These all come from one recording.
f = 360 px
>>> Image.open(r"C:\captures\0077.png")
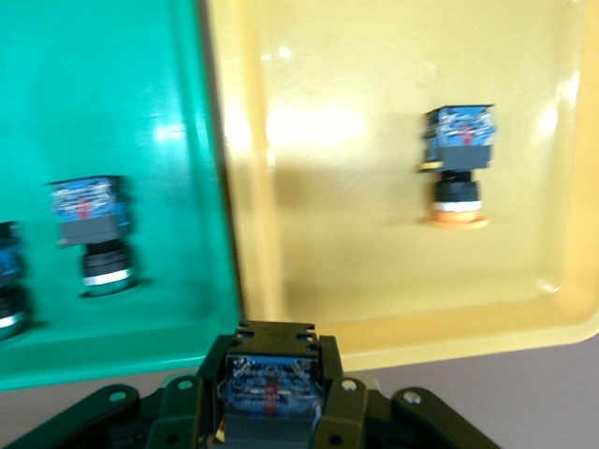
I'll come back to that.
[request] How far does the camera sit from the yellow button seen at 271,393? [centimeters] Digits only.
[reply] 12.8
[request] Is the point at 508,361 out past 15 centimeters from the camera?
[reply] Yes
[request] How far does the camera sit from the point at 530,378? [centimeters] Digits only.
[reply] 29.6
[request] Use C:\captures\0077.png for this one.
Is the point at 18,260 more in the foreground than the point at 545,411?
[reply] Yes
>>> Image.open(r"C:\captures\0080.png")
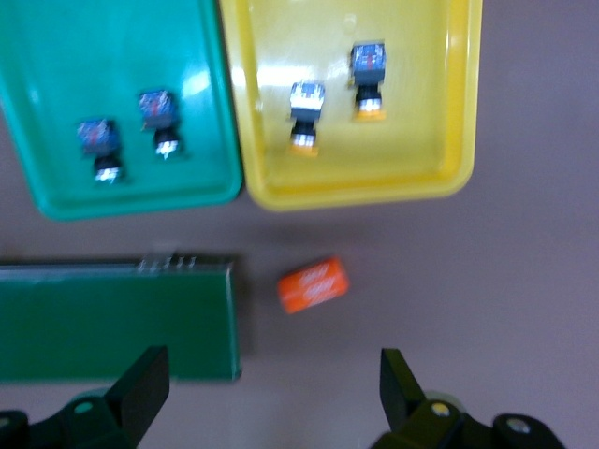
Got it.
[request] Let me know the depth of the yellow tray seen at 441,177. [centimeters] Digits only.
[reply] 43.6
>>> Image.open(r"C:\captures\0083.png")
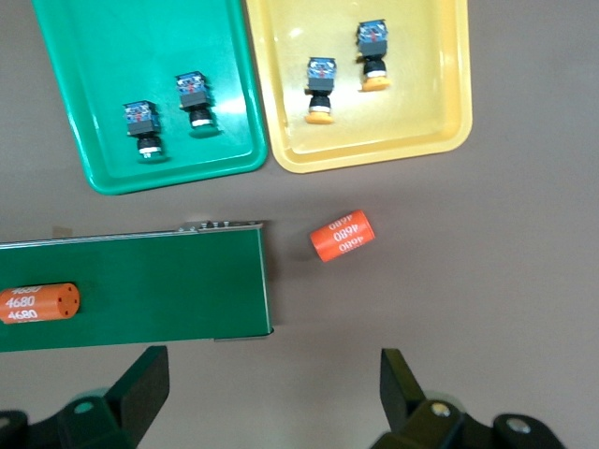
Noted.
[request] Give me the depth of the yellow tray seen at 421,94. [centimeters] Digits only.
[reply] 48.7
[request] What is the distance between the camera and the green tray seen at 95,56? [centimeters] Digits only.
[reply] 47.9
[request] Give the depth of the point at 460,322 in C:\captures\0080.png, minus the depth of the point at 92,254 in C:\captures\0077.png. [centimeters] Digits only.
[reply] 29.1
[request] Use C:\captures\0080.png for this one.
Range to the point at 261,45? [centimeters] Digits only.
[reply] 40.2
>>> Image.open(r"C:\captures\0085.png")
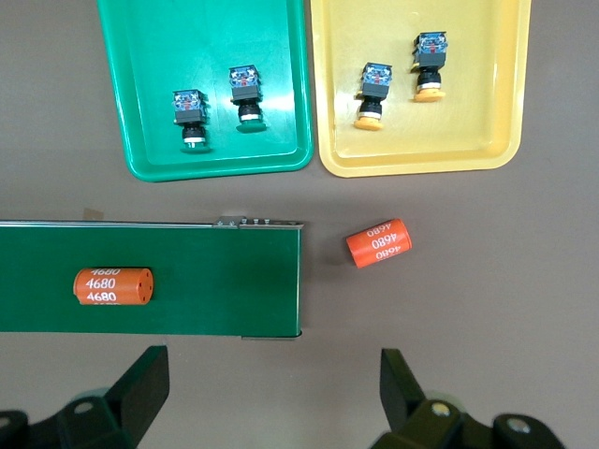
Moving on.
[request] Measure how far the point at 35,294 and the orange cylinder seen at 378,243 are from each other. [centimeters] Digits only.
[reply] 46.5
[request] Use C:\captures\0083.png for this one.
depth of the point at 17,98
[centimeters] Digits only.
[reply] 49.1
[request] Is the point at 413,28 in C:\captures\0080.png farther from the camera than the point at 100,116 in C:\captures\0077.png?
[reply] Yes
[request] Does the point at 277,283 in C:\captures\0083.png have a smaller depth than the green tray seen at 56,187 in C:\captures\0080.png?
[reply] No
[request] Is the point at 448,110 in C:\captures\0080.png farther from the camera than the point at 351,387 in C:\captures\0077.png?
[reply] Yes
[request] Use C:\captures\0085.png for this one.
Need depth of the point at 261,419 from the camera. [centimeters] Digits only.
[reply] 60.1
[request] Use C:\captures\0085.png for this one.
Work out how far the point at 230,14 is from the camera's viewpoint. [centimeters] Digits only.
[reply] 46.5
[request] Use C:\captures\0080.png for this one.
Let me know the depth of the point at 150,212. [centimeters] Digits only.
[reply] 46.3
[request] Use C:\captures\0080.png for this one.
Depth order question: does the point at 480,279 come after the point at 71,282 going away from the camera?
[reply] Yes
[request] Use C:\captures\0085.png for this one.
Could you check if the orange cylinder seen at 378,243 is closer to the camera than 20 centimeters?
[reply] No
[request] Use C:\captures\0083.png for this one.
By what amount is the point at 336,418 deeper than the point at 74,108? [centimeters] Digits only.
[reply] 13.2
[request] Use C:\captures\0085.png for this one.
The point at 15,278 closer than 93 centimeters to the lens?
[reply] Yes
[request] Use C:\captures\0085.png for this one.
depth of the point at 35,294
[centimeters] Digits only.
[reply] 47.8
